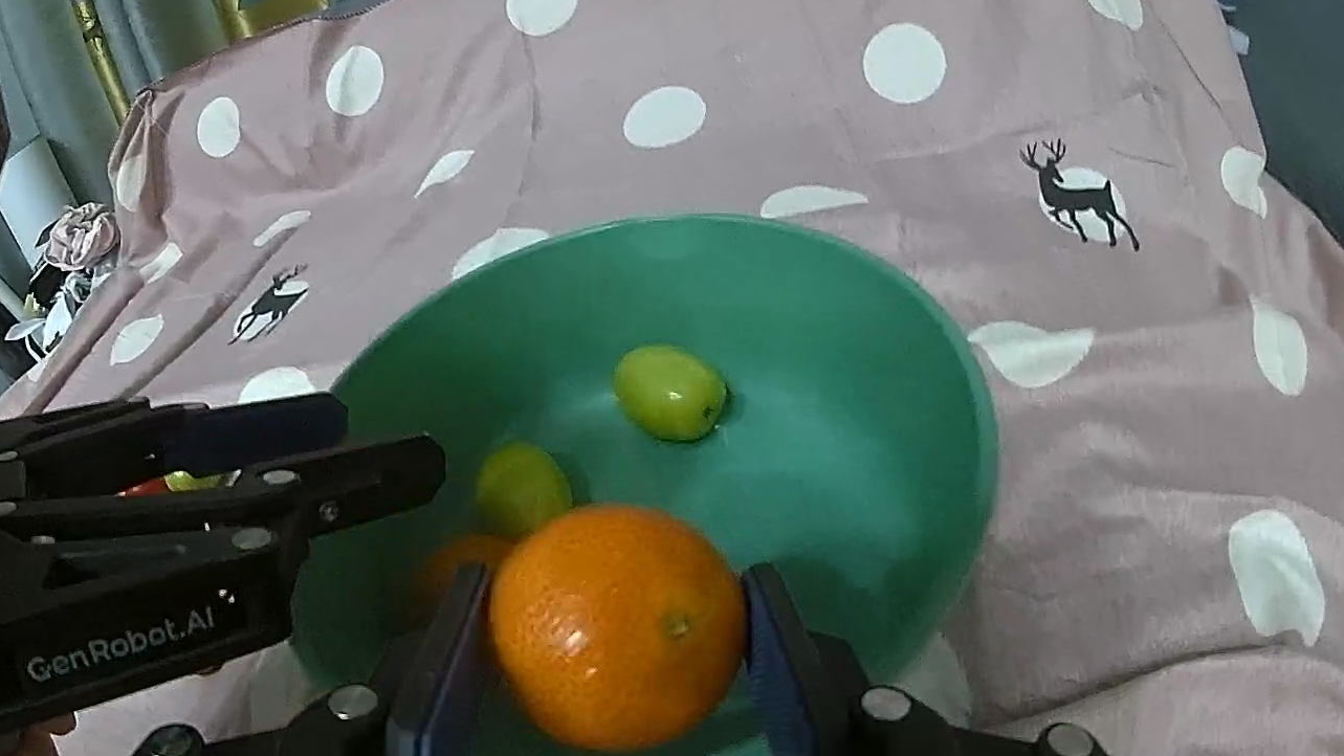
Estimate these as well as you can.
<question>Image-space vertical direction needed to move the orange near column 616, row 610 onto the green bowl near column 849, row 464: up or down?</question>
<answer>up</answer>
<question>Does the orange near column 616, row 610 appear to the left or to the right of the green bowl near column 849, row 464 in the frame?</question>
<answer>left</answer>
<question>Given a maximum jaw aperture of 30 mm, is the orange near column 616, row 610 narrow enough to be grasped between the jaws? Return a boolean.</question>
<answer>False</answer>
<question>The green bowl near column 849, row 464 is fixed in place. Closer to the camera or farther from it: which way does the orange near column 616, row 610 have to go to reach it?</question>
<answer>farther</answer>
